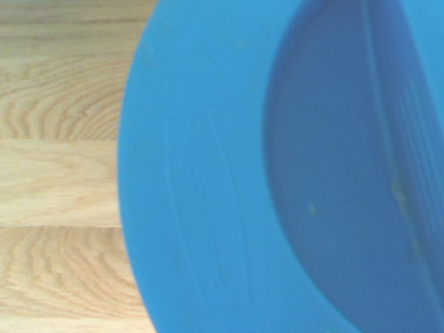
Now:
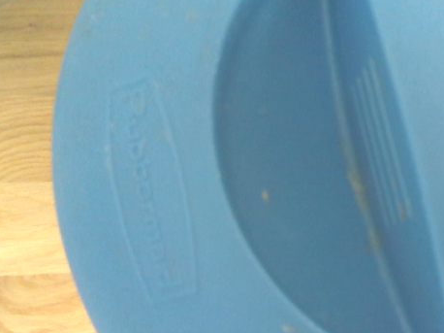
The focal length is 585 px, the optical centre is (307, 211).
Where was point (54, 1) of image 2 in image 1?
out of view
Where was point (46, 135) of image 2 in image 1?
hidden
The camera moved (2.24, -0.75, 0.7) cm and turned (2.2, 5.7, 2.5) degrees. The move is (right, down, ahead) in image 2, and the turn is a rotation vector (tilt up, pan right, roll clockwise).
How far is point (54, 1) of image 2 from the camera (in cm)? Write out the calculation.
In image 1: out of view, so can't triangulate
Depth by eye ≈ 34.9 cm
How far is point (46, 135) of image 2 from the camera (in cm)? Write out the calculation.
In image 1: hidden, so can't triangulate
Depth by eye ≈ 33.5 cm
